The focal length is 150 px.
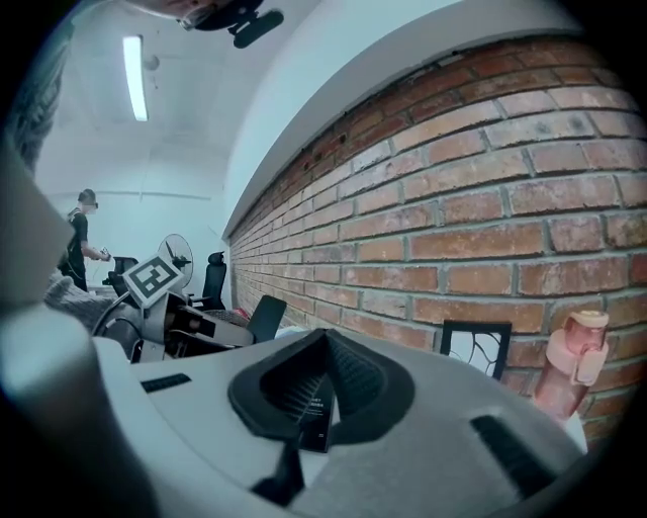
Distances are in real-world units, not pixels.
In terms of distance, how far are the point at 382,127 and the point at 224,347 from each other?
52.7cm

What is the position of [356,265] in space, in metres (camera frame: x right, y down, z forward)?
(0.075, 0.025, 0.370)

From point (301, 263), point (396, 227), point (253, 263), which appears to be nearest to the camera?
point (396, 227)

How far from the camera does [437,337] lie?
0.220m

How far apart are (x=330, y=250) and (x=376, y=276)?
16.6 cm

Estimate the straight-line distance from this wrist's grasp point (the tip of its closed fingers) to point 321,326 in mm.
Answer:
398

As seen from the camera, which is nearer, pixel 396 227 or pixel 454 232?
pixel 454 232

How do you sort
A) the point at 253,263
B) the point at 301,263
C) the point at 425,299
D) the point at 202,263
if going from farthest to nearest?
the point at 202,263 > the point at 253,263 > the point at 301,263 > the point at 425,299

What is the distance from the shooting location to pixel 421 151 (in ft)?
0.788

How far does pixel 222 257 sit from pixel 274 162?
5.331 ft

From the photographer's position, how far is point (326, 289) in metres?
0.453

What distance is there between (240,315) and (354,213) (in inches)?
42.59

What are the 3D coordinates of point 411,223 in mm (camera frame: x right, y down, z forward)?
(165, -62, 266)

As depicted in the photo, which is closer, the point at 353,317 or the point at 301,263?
the point at 353,317

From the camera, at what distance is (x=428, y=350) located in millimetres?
229

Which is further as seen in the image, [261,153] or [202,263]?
[202,263]

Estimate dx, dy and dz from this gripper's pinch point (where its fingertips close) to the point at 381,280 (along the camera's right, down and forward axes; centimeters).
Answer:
(12.8, 0.2, 21.0)

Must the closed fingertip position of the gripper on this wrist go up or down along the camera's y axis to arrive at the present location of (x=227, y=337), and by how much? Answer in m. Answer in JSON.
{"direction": "down", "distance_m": 0.053}

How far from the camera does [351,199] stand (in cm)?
38.4

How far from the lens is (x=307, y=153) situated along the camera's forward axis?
0.538m

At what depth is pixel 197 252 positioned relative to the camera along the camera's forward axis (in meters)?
1.993

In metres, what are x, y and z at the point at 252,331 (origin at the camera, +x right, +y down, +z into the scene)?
(-0.108, 0.112, 0.198)

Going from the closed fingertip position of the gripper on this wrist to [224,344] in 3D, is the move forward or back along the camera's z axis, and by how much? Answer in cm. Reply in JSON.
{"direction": "forward", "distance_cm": 5.1}

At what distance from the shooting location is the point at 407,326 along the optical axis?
26.5 centimetres

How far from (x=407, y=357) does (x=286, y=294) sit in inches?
25.02

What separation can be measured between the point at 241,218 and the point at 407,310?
147.9cm

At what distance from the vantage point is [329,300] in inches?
17.37
